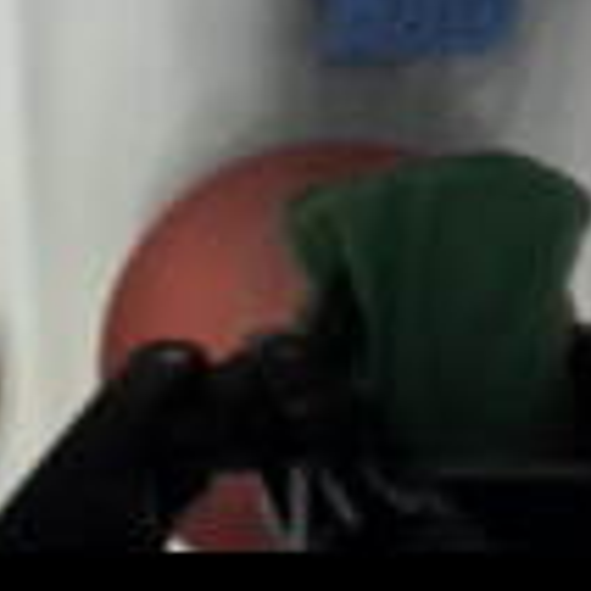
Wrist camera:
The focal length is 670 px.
Input: How far from the camera would you say the green triangle @ (443, 281) is?
Output: 135 millimetres.
Input: Estimate the distance that separates the pink bowl @ (186, 309) and the spot at (420, 125).
Output: 126 millimetres.
Input: How far is the spot at (281, 259) located from the green triangle @ (443, 281)?
Output: 158 millimetres.
Input: Please report the distance between the lens and the pink bowl @ (186, 309).
Output: 287 millimetres.
Input: From the camera's point of view, which is nearer: the spot at (482, 192) or the spot at (209, 259)?
Output: The spot at (482, 192).
Input: Range to the spot at (565, 58)?
Output: 267 millimetres.
Input: Estimate the distance between the camera and the spot at (526, 359).
Output: 127 millimetres.
Input: How far does the spot at (565, 58) sit from the spot at (270, 80)?
Output: 123 millimetres.
